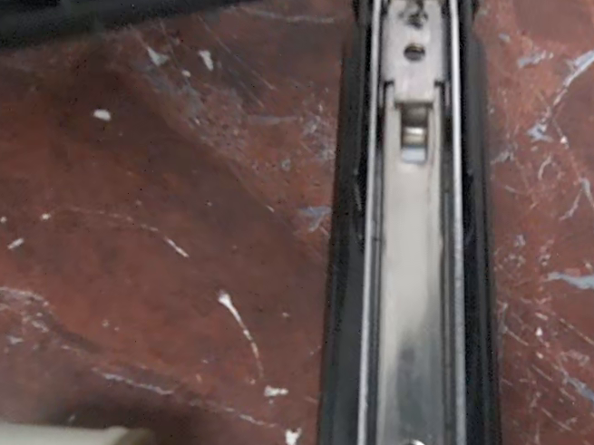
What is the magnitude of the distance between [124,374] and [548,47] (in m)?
0.121

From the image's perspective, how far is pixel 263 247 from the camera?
135mm

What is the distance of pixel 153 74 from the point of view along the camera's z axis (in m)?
0.152

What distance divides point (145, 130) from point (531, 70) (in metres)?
0.091

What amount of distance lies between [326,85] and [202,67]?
28 mm

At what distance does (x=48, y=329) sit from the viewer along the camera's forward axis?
0.428 feet

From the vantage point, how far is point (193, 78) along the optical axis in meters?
0.151

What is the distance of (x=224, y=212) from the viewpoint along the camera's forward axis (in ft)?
0.453

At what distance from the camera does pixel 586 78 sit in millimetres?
147

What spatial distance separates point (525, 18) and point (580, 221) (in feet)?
0.171

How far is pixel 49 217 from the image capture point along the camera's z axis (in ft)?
0.458

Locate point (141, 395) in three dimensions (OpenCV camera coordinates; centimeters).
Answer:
(-3.0, 3.3, 12.4)

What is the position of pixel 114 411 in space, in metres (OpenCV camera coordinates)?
(-0.034, 0.035, 0.123)

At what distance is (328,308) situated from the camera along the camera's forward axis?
126 millimetres

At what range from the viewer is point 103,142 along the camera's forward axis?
146 mm

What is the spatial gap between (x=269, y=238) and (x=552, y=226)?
2.49 inches

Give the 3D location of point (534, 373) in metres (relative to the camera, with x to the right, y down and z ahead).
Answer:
(0.050, 0.030, 0.120)
